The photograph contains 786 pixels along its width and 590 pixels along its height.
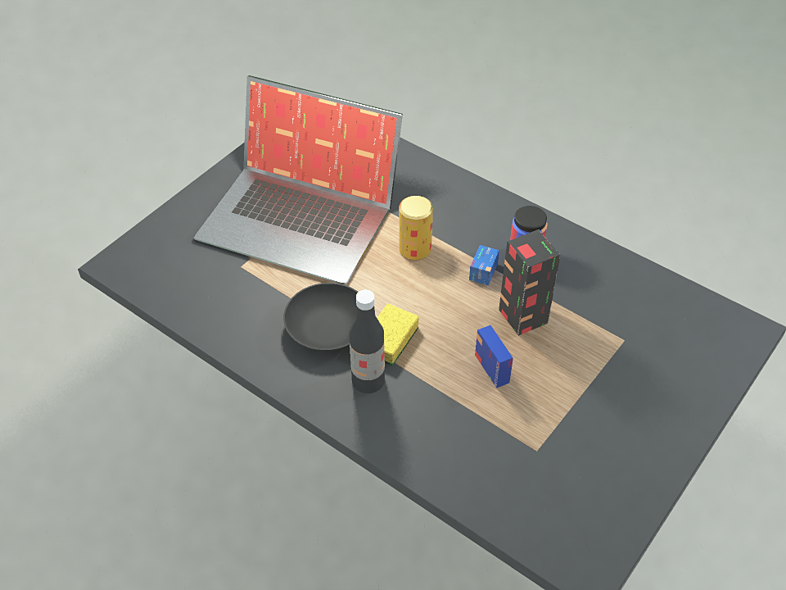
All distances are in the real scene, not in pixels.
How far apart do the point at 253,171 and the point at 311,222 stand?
0.207 m

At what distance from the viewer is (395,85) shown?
11.550ft

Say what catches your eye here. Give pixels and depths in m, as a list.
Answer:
- bottle (367, 346): 1.659 m
- laptop (308, 182): 2.096 m

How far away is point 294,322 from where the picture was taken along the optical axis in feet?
6.075

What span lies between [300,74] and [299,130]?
159.1 centimetres

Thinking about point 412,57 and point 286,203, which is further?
point 412,57

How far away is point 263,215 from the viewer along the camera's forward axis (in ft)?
6.701

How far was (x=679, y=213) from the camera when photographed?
3088 mm

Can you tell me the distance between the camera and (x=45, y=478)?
2471 mm

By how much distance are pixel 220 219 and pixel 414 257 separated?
416 mm

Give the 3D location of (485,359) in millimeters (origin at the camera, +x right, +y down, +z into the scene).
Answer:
(167, 116, 1774)

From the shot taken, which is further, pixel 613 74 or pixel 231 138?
pixel 613 74

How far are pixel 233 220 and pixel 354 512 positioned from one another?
32.18 inches

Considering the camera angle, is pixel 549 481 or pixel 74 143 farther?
pixel 74 143

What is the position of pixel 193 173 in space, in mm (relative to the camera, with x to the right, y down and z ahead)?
(-654, -399, 3218)

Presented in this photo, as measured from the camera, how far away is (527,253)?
1725 mm

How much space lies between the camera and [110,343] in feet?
9.035

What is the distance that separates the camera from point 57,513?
240.8cm
